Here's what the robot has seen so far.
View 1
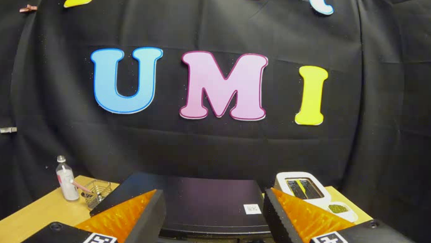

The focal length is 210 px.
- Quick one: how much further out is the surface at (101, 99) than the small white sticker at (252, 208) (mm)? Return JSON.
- {"estimate_mm": 399}
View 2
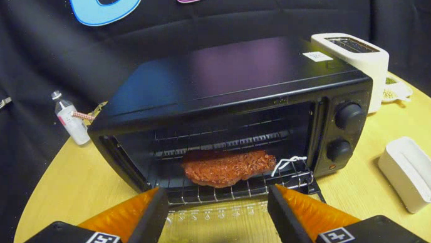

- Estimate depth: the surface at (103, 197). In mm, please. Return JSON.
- {"estimate_mm": 338}
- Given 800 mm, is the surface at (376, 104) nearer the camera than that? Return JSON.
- {"estimate": true}
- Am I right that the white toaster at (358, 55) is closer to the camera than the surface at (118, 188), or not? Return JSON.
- {"estimate": true}
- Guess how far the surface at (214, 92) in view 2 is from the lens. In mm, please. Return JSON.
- {"estimate_mm": 209}
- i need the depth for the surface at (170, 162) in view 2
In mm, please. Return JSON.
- {"estimate_mm": 329}
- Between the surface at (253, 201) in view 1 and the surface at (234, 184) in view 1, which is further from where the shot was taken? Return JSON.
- {"estimate": "surface at (234, 184) in view 1"}
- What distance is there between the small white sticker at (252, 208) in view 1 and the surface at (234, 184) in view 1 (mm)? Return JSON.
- {"estimate_mm": 124}
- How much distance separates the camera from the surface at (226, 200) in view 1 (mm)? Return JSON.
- {"estimate_mm": 407}
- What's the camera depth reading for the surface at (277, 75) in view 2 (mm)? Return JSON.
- {"estimate_mm": 216}
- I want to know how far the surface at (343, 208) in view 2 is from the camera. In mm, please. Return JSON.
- {"estimate_mm": 225}
